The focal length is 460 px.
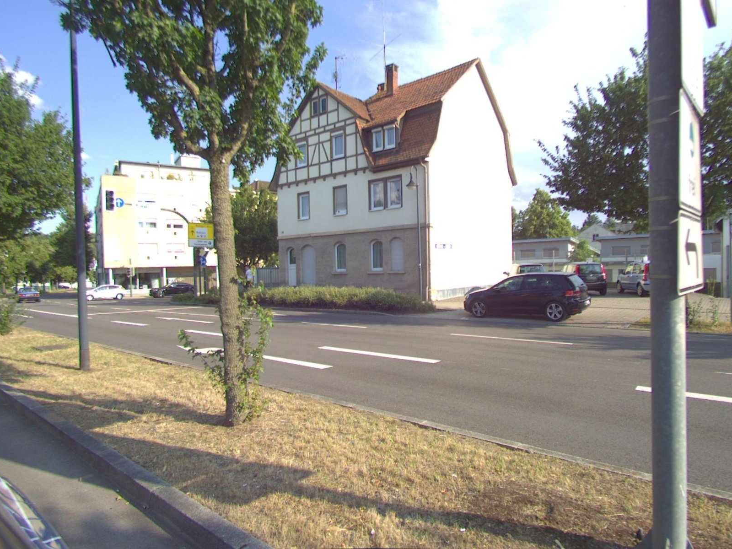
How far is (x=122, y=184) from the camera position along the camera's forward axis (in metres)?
51.3

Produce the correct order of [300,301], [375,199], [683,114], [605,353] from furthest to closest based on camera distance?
[375,199], [300,301], [605,353], [683,114]

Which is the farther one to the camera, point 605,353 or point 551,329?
point 551,329

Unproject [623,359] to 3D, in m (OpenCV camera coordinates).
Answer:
(4.58, 1.46, 7.99)

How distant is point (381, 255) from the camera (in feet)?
76.4

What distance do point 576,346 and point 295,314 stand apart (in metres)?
14.2

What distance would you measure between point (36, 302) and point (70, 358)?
39151 mm

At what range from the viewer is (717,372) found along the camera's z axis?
681 cm

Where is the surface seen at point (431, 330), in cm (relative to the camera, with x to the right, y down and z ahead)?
(189, 156, 1308)

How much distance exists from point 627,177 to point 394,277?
462 inches

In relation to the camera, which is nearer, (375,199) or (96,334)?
(96,334)

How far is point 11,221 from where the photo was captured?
449 inches

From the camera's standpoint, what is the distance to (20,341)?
11.3 metres

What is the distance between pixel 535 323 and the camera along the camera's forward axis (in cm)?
1408

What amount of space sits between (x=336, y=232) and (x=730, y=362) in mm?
19321

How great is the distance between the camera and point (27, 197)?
10424 millimetres

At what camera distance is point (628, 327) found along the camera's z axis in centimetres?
1233

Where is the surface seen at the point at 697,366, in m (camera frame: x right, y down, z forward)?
(5.33, 1.44, 7.21)

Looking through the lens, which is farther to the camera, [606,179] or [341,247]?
[341,247]

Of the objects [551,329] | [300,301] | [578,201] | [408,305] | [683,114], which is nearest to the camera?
[683,114]

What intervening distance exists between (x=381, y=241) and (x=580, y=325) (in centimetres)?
1138

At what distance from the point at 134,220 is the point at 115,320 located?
36185 mm

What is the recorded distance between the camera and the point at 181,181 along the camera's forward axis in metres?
54.8
